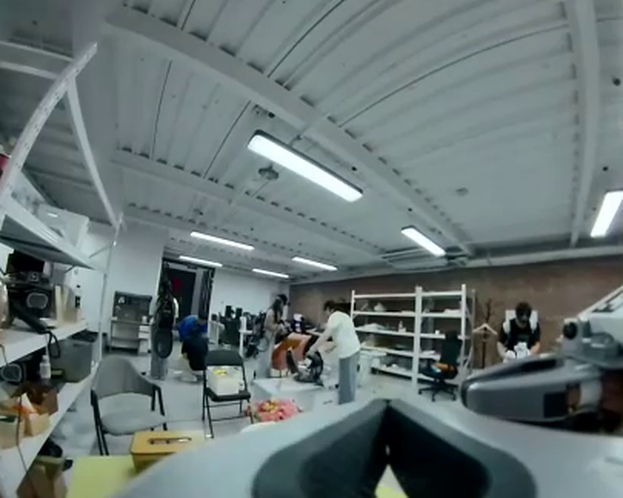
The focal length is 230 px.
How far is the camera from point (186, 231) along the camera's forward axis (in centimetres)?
476.1

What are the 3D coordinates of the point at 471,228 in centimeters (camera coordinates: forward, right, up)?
(331.1, 263.3, 43.9)

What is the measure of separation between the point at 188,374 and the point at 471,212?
509.7 centimetres

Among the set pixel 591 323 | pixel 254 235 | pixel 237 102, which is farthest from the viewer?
pixel 254 235

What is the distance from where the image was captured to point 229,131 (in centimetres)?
237.6

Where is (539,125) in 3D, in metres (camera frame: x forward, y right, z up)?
(1.292, 1.807, 1.187)

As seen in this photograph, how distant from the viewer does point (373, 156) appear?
2.304 m

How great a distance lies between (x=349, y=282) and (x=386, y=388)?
9.852 feet

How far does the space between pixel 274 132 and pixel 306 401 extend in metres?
2.887

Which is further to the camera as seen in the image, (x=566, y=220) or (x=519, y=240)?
(x=519, y=240)

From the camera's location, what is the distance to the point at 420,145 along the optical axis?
80.14 inches

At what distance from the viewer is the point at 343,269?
5762 mm

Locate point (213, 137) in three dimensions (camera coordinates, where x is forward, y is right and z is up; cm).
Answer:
(249.2, -108.8, 119.6)

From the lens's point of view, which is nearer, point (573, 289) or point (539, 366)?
point (539, 366)

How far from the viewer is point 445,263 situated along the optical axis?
13.858 ft

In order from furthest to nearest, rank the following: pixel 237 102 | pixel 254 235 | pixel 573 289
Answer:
pixel 254 235 → pixel 573 289 → pixel 237 102

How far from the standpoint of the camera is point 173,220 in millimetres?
4699

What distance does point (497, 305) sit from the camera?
3350 mm

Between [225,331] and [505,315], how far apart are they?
5961 millimetres

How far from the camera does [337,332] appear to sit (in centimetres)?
266.9

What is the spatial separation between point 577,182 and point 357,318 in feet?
16.576

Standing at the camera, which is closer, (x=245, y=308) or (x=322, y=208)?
(x=322, y=208)

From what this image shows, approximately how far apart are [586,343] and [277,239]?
5314 millimetres
